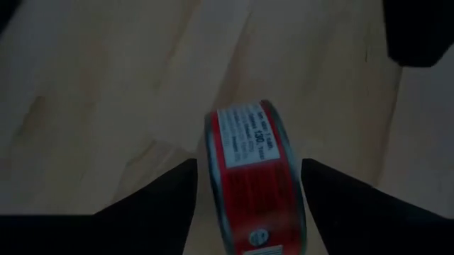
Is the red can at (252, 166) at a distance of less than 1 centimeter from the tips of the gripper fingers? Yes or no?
no
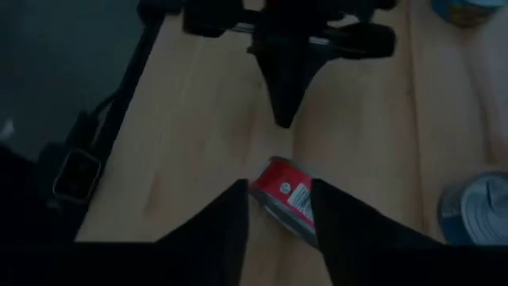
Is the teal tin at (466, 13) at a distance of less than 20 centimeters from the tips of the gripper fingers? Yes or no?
no
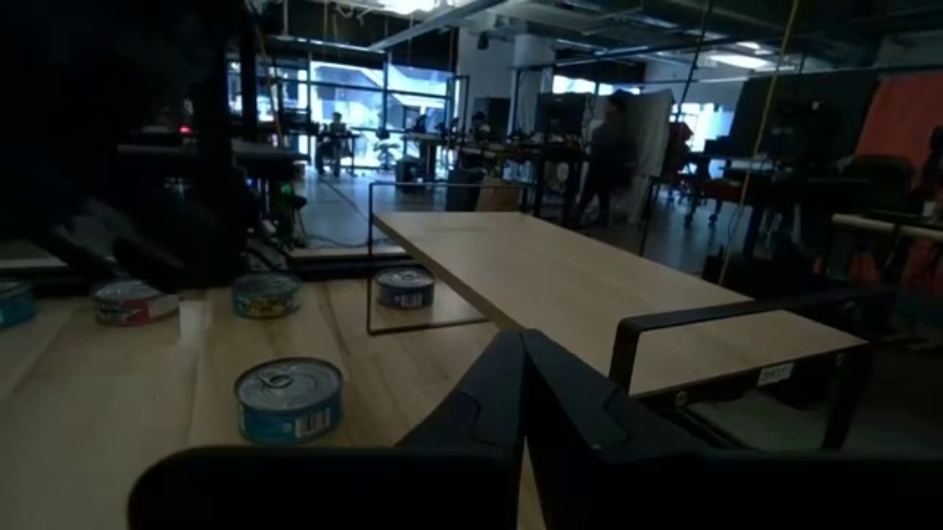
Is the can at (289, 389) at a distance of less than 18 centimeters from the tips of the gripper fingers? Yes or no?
no
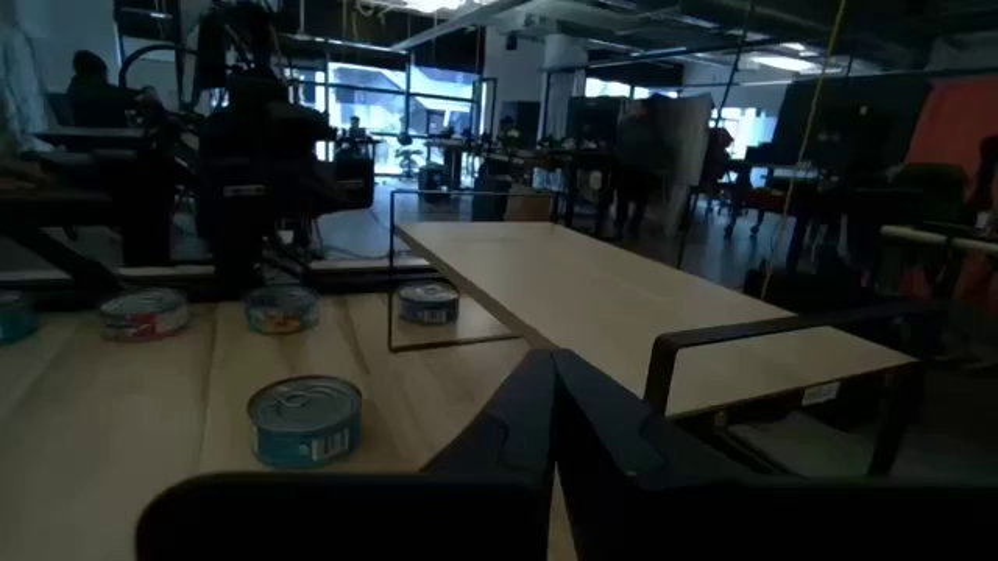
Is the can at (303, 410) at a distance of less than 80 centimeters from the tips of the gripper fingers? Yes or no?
yes
